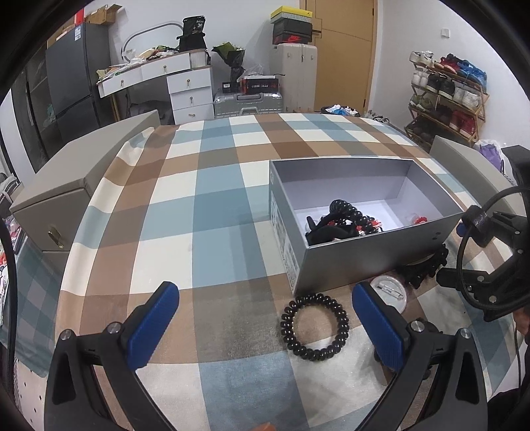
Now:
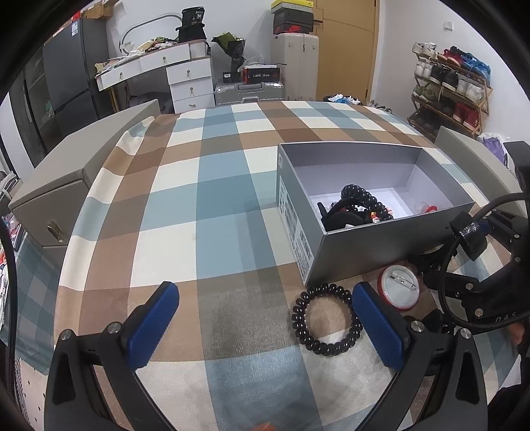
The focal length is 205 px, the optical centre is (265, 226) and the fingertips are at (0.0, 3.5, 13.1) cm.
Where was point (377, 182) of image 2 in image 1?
[368, 194]
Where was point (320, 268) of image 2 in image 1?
[307, 279]
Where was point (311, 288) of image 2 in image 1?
[299, 298]
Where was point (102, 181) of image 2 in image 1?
[103, 191]
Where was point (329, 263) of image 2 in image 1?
[315, 274]
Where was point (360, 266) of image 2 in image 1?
[347, 276]
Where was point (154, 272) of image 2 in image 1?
[153, 280]
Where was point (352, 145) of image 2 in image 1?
[343, 160]
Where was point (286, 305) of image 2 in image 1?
[275, 313]
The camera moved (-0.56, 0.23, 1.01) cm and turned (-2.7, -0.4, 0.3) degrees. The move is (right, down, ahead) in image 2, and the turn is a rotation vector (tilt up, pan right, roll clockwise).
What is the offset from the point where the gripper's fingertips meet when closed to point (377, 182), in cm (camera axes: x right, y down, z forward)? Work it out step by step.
Match in image 1: (368, 194)
Lens distortion: too large to triangulate
Depth by eye: about 20.5 cm
Right of the camera: about 12.9 cm
Down from the camera: about -5.1 cm
From the fingertips = (right, down, depth) - fingertips = (12.9, -5.1, 20.5) - (0.0, 3.5, 13.1) = (12.9, -8.6, 7.4) cm
If I closed now, would that point be between the fingertips? no
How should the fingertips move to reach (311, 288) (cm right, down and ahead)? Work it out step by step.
Match in image 1: (299, 298)
Lens distortion: small
Corrected for the turn = (299, 298) rotated by (2.7, 0.4, -0.3) degrees = (300, 287)
Shift in x = 300 - 311 = -11 px
Pixels from centre = 300 - 265 = 35 px
Depth = (focal length * move right - pixels from centre * move ahead) / shift = (205 * (-0.56) - 35 * 1.01) / (-11) = (-114.8 - 35.35) / (-11) = -150.15 / (-11) = 13.7 cm
Right of the camera: about 3.3 cm
Down from the camera: about 4.3 cm
From the fingertips = (right, down, depth) - fingertips = (3.3, 4.3, 13.7) - (0.0, 3.5, 13.1) = (3.3, 0.8, 0.6) cm
If I closed now, would that point be between the fingertips? maybe
